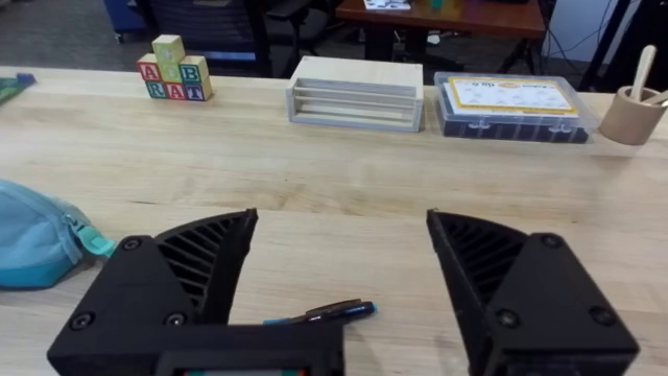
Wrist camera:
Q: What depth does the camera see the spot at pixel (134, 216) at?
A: 39.9 cm
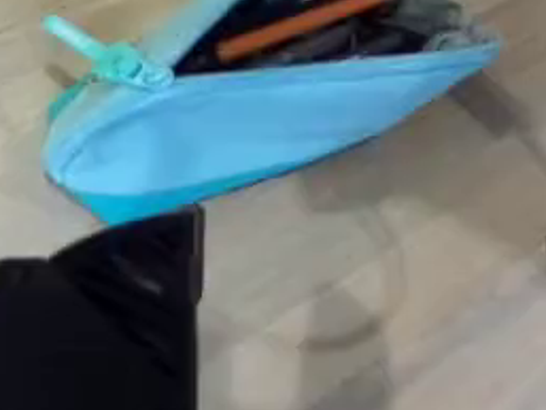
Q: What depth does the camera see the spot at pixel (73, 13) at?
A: 42.1 cm
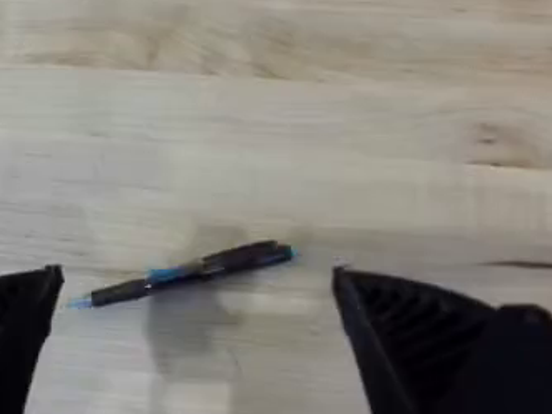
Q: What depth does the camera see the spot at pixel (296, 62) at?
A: 39.7 cm
